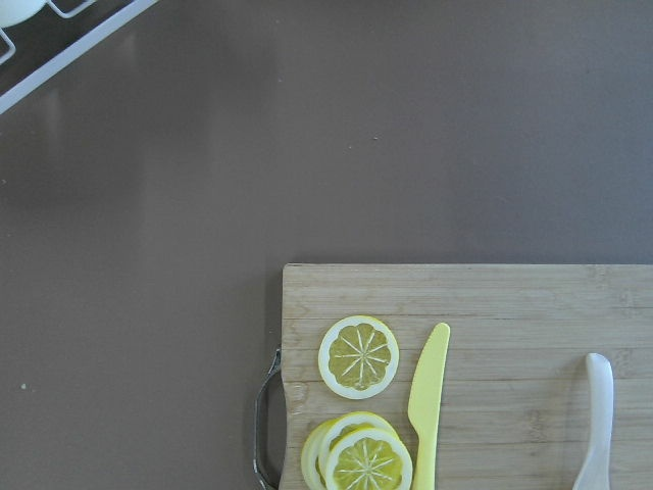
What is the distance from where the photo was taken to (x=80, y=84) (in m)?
0.37

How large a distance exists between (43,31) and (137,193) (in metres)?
0.15

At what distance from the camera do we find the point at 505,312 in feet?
1.19

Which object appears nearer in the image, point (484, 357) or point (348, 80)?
point (484, 357)

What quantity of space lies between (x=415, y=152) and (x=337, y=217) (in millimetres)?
85

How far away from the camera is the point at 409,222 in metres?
0.38

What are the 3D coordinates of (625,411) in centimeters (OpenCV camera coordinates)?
(22.7, 12.5, 35.9)

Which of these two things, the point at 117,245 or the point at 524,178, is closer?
the point at 117,245

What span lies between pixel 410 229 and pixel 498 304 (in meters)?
0.09

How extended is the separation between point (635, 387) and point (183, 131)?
403 mm

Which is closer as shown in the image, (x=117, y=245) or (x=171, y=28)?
(x=117, y=245)

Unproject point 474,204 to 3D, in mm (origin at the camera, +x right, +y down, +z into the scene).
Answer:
(120, -35, 385)

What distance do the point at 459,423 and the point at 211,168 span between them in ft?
0.88

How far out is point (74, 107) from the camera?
0.37 meters

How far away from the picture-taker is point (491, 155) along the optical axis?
0.39 metres

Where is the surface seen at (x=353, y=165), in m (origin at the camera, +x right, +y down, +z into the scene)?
(0.021, -0.066, 0.382)

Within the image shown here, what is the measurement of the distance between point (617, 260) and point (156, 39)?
0.42 meters

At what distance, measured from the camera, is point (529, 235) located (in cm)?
38.4

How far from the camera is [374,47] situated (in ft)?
1.30

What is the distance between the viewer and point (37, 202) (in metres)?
0.36

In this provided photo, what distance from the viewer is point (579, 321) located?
1.200ft
